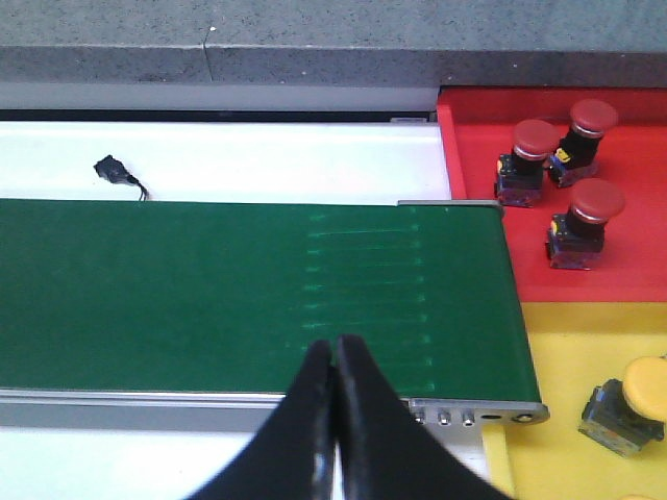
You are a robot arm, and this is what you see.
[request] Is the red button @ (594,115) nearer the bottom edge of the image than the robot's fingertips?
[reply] no
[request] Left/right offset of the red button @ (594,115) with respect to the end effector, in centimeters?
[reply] 21.6 centimeters right
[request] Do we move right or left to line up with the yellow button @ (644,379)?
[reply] right
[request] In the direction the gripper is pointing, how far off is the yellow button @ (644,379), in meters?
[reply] 0.151 meters
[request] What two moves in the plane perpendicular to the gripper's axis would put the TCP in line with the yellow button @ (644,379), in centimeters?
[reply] 17.4 centimeters right and 10.8 centimeters down
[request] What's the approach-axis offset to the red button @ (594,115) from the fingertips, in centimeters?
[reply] 34.7 centimeters
